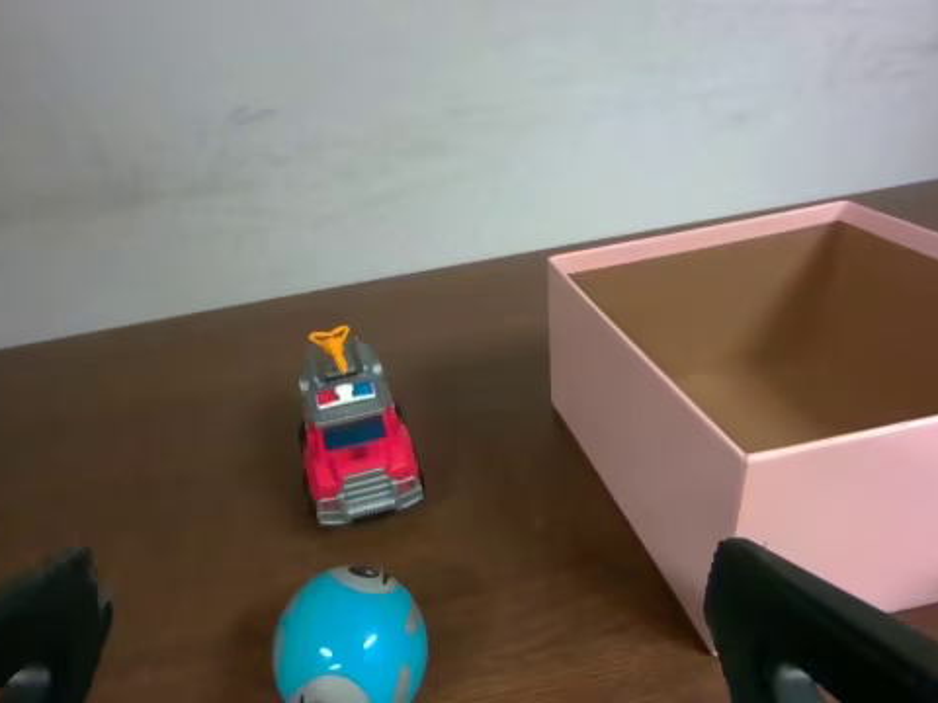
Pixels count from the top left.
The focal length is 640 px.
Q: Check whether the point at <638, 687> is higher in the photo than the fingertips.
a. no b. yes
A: a
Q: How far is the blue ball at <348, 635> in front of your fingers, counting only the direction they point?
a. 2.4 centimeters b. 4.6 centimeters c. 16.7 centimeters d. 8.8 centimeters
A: d
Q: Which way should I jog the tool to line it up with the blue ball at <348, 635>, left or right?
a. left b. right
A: a
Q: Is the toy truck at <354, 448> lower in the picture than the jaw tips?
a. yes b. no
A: b
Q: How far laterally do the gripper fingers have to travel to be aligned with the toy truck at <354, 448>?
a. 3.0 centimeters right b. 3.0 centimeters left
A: b
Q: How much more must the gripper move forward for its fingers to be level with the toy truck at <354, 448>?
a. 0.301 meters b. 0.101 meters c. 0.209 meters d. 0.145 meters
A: c
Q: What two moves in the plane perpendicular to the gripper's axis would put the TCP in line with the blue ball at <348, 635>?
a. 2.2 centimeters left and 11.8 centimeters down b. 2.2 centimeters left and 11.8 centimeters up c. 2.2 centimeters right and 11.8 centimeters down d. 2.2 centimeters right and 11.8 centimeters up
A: a
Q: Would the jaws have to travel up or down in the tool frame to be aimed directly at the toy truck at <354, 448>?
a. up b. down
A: b
